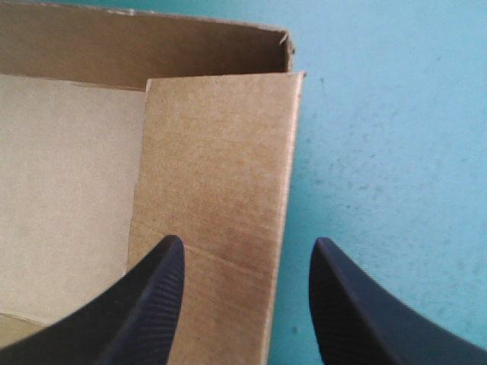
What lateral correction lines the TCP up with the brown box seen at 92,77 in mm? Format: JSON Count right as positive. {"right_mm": -104}
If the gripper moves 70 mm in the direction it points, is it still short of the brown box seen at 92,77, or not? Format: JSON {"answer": true}
